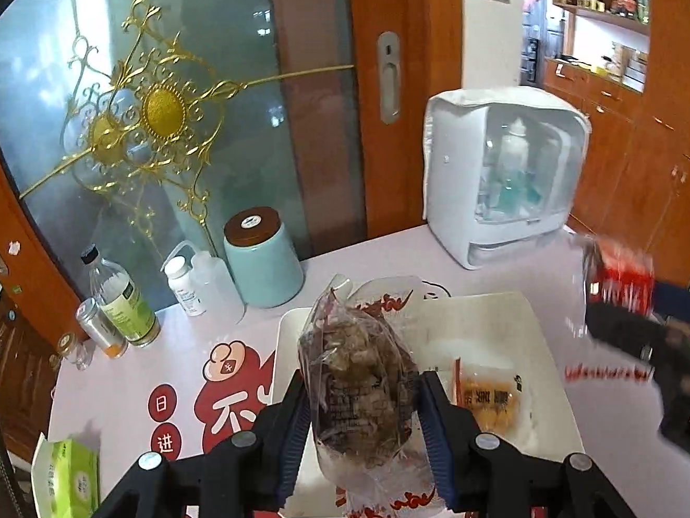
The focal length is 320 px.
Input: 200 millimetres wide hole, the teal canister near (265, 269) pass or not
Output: Yes.
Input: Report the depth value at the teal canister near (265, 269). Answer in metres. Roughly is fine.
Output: 0.45 metres.
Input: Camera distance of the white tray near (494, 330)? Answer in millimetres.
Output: 429 millimetres.
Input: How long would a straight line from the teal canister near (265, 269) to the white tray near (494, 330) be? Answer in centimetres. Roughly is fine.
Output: 34 centimetres.
